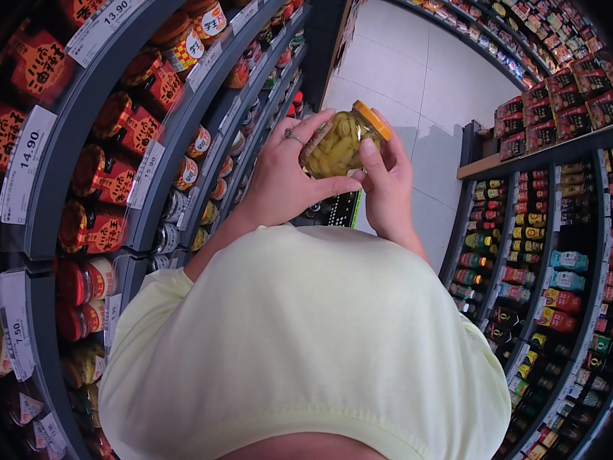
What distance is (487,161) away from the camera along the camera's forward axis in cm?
123.7

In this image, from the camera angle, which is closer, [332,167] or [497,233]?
[332,167]

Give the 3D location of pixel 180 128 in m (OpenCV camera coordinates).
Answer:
(-0.192, -0.156, 0.298)

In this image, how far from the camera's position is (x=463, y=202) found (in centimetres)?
144.0

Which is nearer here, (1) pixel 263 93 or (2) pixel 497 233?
(1) pixel 263 93

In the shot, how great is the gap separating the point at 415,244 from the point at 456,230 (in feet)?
4.931

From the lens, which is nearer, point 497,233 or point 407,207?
point 407,207

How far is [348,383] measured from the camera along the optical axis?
13.0 cm

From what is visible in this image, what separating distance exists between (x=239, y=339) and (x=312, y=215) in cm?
113.8

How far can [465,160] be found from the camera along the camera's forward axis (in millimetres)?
1509

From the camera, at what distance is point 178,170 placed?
391 mm

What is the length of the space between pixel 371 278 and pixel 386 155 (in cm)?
15.6

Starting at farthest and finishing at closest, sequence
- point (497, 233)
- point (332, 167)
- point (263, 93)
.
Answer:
point (497, 233), point (263, 93), point (332, 167)

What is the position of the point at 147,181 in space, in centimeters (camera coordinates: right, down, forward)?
(-23.3, -7.2, 28.1)

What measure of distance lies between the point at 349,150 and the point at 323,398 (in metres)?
0.217

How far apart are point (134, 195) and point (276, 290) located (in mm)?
249

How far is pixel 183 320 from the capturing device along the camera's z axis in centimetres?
16.0

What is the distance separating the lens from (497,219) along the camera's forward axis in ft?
3.760

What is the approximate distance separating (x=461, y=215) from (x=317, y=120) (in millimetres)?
1640

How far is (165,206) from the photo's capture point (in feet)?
1.279

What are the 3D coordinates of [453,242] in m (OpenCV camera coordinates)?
(1.044, 0.085, 1.431)

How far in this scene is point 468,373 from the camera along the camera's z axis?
0.455ft

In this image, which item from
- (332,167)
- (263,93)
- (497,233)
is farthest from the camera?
(497,233)
